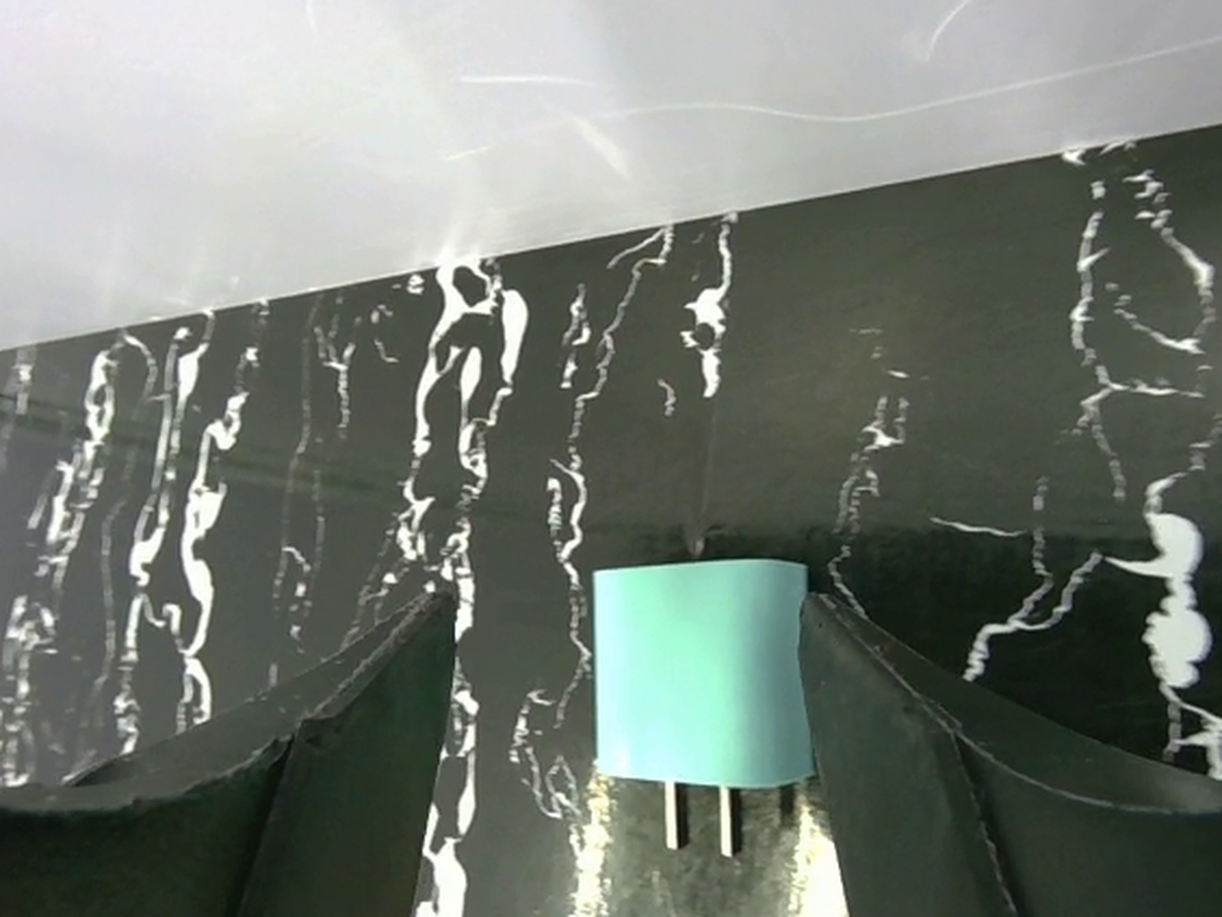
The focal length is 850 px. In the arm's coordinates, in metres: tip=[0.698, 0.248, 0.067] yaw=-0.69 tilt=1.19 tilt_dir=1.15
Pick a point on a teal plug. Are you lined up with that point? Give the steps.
Teal plug: at (700, 696)
Spot straight below the gripper: (669, 623)
Gap right in the image ≈ 0.006 m
Gap up in the image ≈ -0.013 m
Image right, in the arm's axes = (cos(yaw), sin(yaw)) = (cos(-0.69), sin(-0.69)) = (0.771, -0.637)
Image up, in the arm's axes = (-sin(yaw), cos(yaw)) = (0.637, 0.771)
Move = gap right × image right + gap up × image up = 0.006 × (0.771, -0.637) + (-0.013) × (0.637, 0.771) = (-0.004, -0.014) m
Goal = tip + move = (0.698, 0.248) + (-0.004, -0.014) = (0.694, 0.234) m
Distance to move = √((-0.004)² + (-0.014)²) = 0.015 m
Lined up (within 0.02 m)? 0.015 < 0.02, so yes
